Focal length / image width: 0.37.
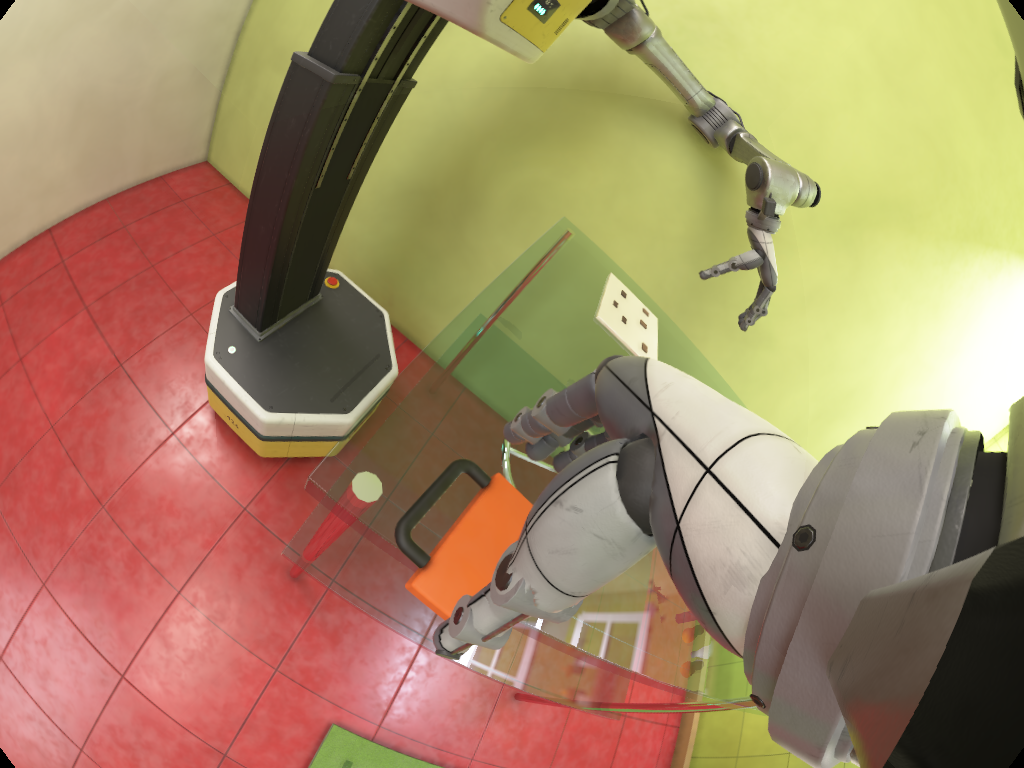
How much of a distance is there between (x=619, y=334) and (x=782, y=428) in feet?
3.033

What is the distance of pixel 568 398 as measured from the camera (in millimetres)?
159

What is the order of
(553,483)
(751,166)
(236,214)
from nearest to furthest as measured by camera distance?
1. (553,483)
2. (751,166)
3. (236,214)

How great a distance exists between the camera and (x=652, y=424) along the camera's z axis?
86mm

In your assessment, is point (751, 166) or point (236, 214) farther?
point (236, 214)

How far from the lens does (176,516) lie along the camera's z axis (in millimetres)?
643

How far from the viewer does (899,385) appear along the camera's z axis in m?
0.821

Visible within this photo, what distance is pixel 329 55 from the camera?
0.370 m

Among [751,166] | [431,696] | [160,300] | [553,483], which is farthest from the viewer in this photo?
[160,300]

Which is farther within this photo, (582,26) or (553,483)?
(582,26)

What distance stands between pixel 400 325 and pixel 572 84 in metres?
1.039

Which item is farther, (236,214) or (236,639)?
(236,214)

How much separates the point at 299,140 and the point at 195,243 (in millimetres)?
1041

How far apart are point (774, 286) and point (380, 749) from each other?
1.341m

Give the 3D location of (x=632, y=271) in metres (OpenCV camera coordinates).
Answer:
(0.343, -0.320, 1.008)

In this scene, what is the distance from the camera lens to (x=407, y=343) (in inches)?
56.18

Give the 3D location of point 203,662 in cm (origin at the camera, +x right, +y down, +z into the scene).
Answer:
(-71.9, 64.9, 49.5)

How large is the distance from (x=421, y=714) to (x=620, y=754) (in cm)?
84.4

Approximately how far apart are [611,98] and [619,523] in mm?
1029

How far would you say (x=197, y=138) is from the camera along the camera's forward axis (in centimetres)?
105.1

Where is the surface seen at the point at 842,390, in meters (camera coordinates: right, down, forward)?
(1.115, 0.022, 0.935)

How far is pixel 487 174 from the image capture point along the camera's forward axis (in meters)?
0.972

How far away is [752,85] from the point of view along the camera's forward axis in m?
0.587
